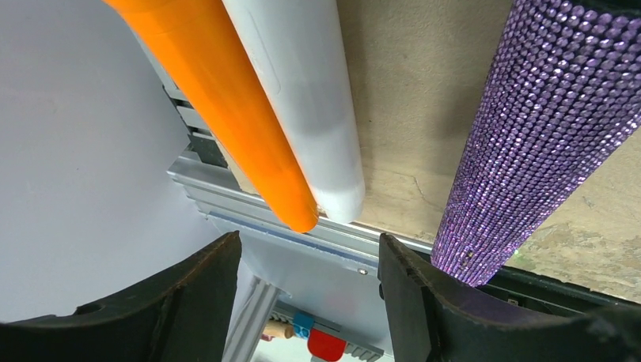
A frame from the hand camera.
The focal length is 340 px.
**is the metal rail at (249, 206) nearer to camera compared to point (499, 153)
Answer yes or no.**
no

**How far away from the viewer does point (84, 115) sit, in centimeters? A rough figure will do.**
Estimated at 22 cm.

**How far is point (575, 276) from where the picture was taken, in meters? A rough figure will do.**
I'd say 0.21 m.

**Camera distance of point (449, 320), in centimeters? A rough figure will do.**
About 7 cm.

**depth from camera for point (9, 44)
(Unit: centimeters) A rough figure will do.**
Roughly 17 cm.

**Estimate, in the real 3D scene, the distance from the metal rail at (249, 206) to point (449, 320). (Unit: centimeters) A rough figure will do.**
I'd say 26 cm.

